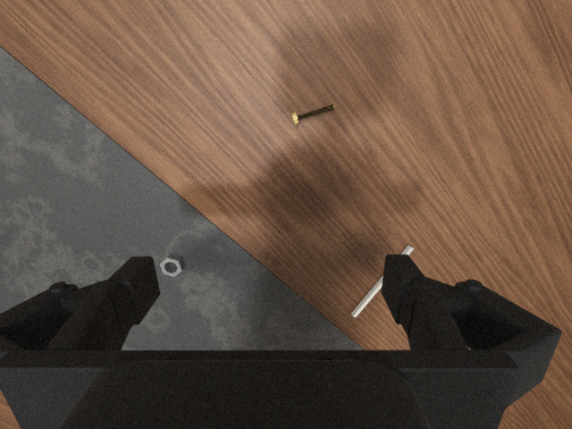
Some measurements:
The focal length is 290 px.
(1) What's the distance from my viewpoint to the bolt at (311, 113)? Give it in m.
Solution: 0.194 m
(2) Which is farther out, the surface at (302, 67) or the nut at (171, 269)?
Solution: the nut at (171, 269)
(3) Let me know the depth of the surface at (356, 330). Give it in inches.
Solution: 10.6 in
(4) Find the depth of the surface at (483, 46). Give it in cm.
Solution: 18.5 cm
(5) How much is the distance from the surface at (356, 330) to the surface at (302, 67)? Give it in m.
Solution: 0.228 m
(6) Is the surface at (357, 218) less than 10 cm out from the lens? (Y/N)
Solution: N
